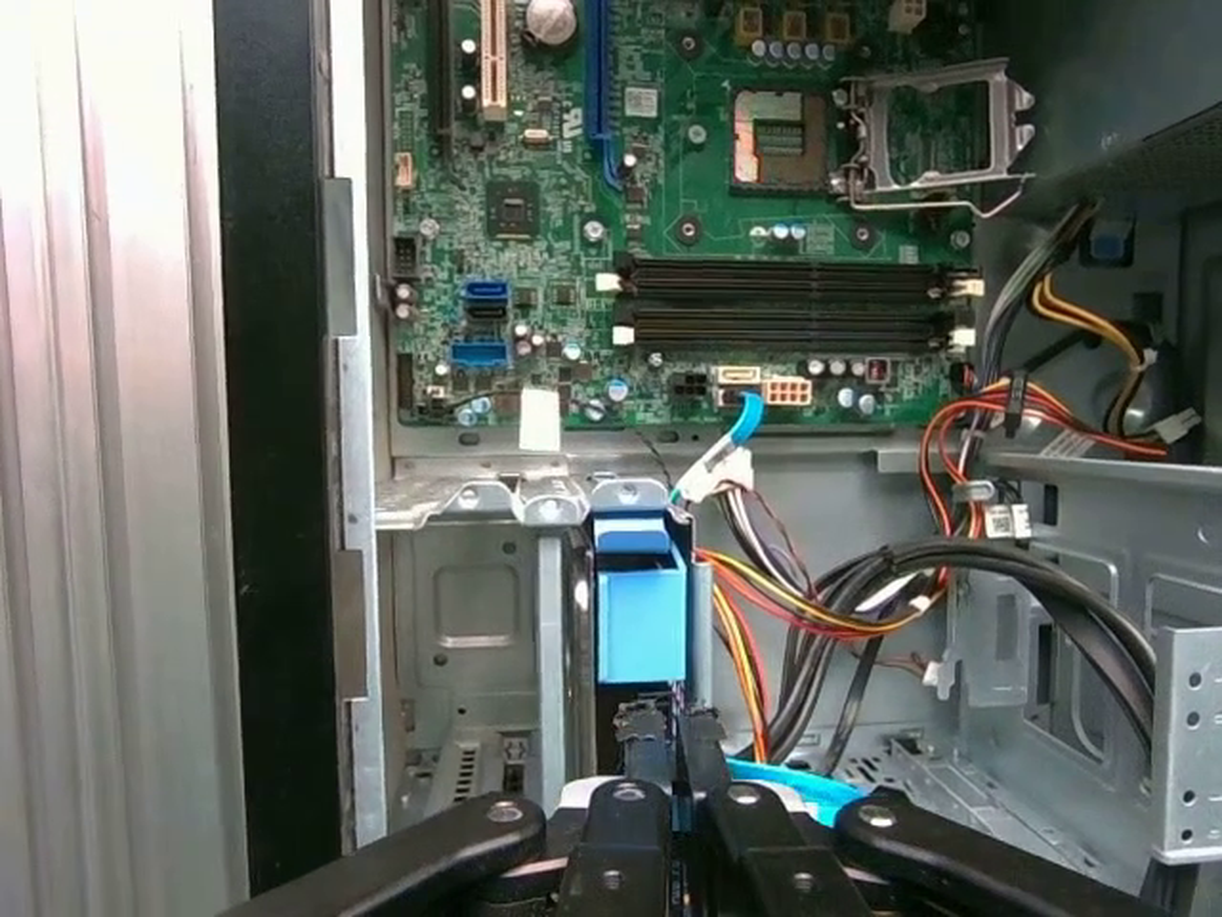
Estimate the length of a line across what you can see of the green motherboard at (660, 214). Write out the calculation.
Real size ≈ 24.4 cm
Edge pixels: (394, 214), (969, 214)
Size in the image = 969 - 394 = 575 px
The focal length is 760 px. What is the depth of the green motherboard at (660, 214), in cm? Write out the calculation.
Depth = focal length × real size / size in the image = 760 × 24.4 / 575 = 32.3 cm
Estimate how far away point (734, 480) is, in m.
0.322
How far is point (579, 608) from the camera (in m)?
0.185
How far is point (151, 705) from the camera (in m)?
0.323
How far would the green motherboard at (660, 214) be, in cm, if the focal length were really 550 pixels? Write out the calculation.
Depth = focal length × real size / size in the image = 550 × 24.4 / 575 = 23.3 cm
